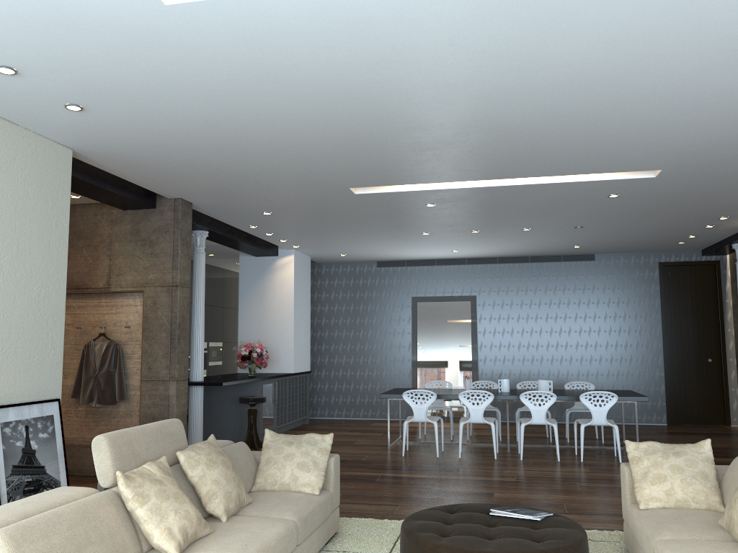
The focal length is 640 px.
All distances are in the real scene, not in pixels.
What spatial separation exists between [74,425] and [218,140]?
3.99 meters

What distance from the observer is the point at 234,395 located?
30.4 ft

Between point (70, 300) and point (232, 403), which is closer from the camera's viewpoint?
point (70, 300)

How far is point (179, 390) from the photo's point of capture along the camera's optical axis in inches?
269

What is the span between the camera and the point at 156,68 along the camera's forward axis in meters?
3.72

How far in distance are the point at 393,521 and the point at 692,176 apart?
170 inches

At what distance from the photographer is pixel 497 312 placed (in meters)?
11.7

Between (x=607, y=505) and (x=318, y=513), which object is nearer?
(x=318, y=513)

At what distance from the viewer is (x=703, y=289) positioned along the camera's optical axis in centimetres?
1111

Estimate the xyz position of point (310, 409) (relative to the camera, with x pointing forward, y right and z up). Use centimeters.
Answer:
(1226, -113, -255)

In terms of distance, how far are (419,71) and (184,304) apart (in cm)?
424

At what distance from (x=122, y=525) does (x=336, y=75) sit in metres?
2.70

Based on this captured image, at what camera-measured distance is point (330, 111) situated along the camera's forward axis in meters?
4.43

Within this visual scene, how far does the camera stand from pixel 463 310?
11.8 m

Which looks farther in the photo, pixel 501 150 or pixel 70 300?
pixel 70 300

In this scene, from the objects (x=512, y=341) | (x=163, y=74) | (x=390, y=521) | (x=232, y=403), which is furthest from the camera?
(x=512, y=341)

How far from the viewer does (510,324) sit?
1165cm

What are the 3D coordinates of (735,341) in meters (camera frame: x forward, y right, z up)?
(10.80, 6.19, -1.10)

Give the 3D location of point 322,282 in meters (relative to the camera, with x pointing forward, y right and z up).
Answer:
(12.47, -0.91, -0.12)

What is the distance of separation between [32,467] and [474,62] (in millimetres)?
4076

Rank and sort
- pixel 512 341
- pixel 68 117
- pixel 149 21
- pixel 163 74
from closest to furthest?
pixel 149 21
pixel 163 74
pixel 68 117
pixel 512 341

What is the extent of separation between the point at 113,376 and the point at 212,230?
2.33m

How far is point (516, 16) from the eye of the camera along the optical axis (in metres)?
3.16
